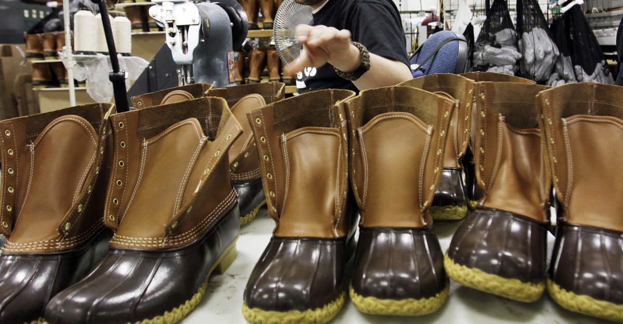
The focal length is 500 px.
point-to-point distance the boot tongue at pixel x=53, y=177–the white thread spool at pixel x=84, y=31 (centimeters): 139.6
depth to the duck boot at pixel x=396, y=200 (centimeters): 57.2
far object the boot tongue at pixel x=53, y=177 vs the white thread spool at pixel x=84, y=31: white thread spool
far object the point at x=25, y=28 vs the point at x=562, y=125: point at x=25, y=28
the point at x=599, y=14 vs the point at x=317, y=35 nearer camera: point at x=317, y=35
